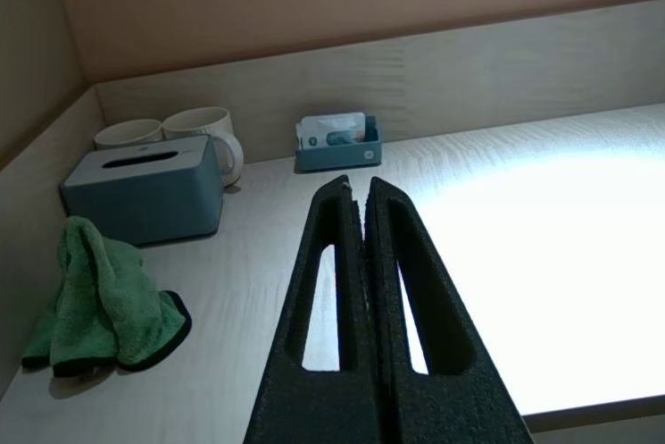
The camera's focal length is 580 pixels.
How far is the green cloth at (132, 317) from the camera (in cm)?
49.3
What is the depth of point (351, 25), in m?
0.80
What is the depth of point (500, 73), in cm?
82.1
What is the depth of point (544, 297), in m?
0.50
